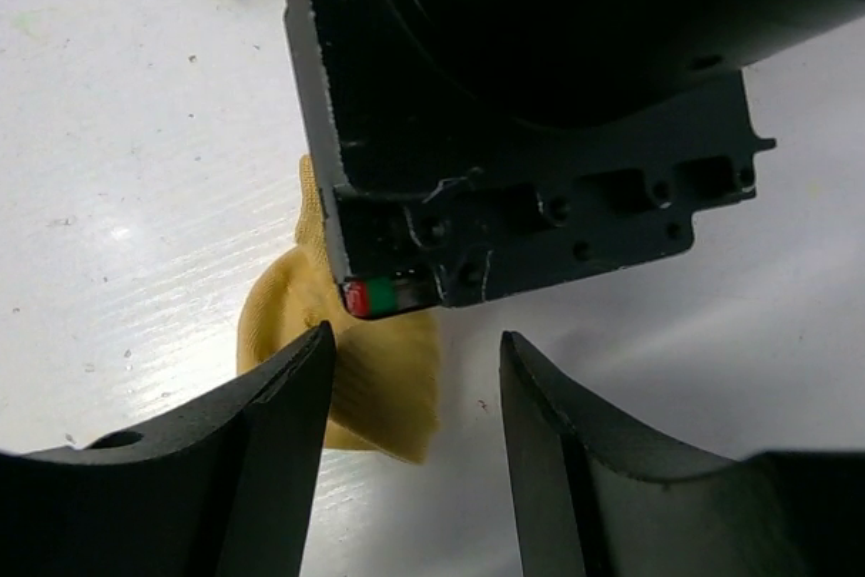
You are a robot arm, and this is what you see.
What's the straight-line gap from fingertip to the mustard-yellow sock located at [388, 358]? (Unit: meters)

0.016 meters.

